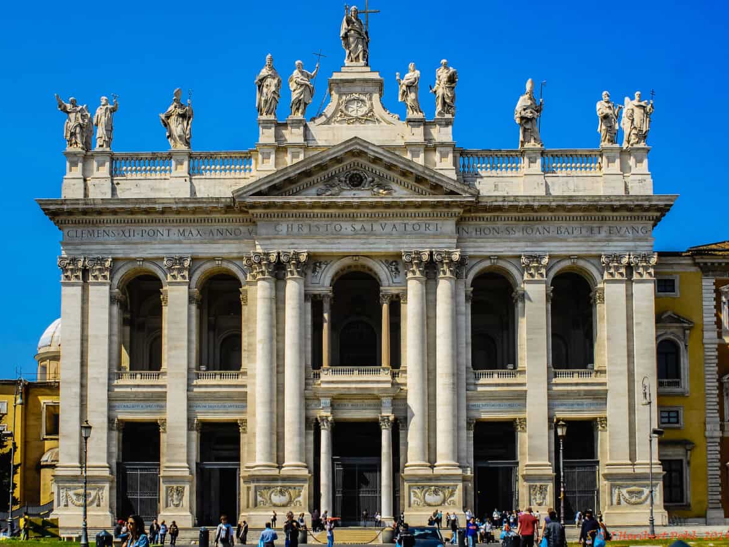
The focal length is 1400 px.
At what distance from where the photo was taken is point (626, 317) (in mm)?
66677

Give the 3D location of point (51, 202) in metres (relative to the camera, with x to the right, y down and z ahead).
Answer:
(-14.94, -3.37, 66.89)

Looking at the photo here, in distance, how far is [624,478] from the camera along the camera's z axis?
65.3 metres

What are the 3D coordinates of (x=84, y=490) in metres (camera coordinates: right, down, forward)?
(-11.81, 9.13, 58.98)

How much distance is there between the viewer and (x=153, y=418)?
66759 millimetres

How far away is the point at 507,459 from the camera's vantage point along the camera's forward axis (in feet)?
229

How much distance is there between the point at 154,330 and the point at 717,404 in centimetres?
2921

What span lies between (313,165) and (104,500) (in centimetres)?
1844

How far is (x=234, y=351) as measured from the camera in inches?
2850

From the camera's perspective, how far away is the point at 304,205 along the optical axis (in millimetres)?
65877

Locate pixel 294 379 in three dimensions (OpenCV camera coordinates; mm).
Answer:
(-3254, 4932, 65378)

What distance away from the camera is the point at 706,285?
72797mm

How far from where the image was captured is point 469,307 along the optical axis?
6712cm

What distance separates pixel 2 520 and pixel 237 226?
69.7ft

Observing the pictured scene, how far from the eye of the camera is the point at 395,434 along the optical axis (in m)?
66.9

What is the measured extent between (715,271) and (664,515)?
14445 mm

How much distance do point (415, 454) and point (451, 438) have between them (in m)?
1.88

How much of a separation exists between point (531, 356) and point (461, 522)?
8.67m
